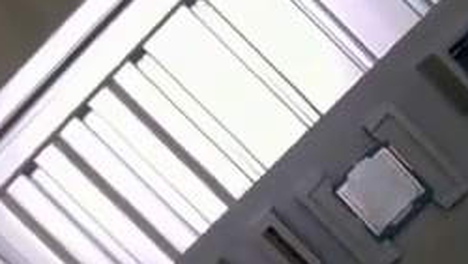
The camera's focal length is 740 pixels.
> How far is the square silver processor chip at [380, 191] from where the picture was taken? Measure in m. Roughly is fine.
About 0.36 m.
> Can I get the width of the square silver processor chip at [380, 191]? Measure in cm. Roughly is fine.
It measures about 3 cm.
